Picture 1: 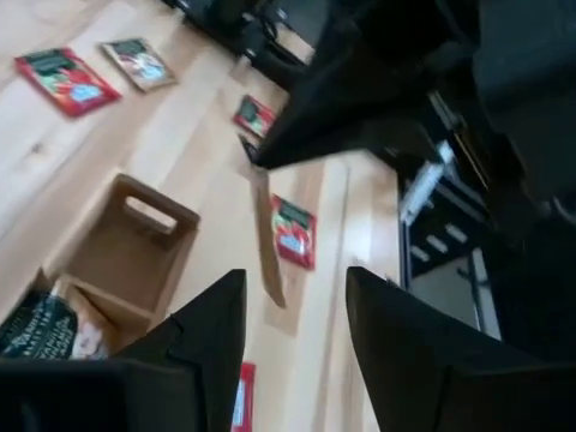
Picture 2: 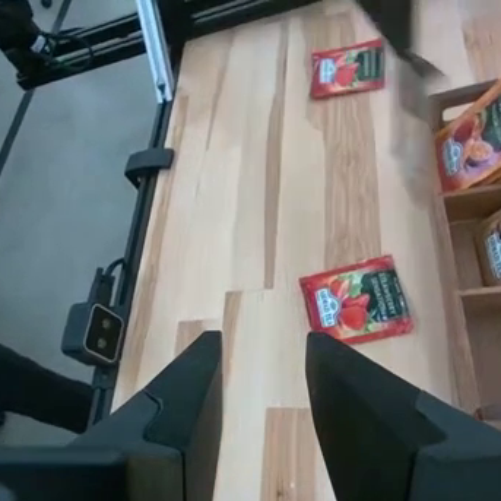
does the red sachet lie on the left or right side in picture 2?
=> right
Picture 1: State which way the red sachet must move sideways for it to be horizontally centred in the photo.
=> right
